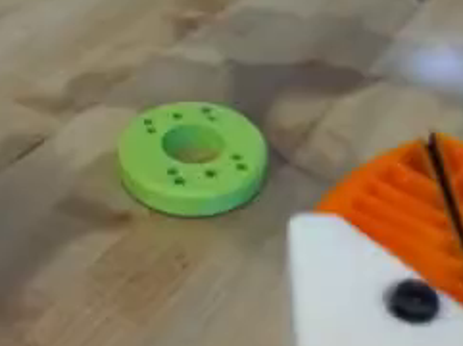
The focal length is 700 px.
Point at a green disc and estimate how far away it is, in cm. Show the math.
Location: (193, 147)
Edge pixels: (120, 159), (266, 159)
Span in pixels = 266 - 120 = 146 px
Real span ≈ 8.4 cm
Depth = focal length × real span / span in pixels = 700 × 8.4 / 146 = 40.3 cm
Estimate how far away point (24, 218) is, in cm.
38.4
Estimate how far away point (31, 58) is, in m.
0.509
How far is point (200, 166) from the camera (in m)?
0.400
